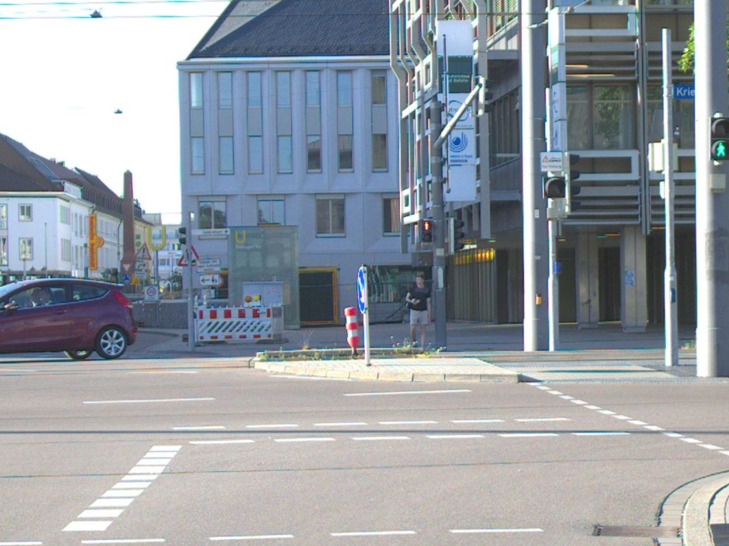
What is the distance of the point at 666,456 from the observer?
19.0m

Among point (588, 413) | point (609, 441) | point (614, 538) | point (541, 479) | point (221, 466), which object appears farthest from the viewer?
point (588, 413)

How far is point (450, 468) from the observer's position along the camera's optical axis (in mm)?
18217

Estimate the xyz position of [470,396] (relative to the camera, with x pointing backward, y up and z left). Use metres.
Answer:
(-26.28, -1.38, -1.18)

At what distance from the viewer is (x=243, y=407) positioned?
2500 centimetres

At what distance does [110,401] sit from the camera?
1032 inches

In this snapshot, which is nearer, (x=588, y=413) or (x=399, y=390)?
(x=588, y=413)

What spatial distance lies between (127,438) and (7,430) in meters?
1.65

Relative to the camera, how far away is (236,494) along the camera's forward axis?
15.9m

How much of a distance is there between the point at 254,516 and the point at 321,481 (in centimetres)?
253

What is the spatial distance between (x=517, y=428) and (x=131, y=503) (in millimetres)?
7276

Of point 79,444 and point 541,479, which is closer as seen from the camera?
point 541,479

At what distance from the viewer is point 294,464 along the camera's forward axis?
60.3ft

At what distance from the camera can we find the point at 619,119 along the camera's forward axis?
72293mm

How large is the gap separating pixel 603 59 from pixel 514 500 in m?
52.1

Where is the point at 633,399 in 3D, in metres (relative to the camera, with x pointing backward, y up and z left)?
(-25.49, -1.37, -2.92)

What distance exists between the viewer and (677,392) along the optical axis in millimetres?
26350

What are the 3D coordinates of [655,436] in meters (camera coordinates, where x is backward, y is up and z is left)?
(-21.10, -1.46, -2.62)

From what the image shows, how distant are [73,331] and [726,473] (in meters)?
24.7

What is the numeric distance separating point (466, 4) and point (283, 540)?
6228 centimetres

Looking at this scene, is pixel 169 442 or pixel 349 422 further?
pixel 349 422

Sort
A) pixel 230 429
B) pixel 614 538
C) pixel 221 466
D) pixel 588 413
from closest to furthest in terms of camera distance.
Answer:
pixel 614 538, pixel 221 466, pixel 230 429, pixel 588 413

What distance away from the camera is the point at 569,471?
17.6 metres
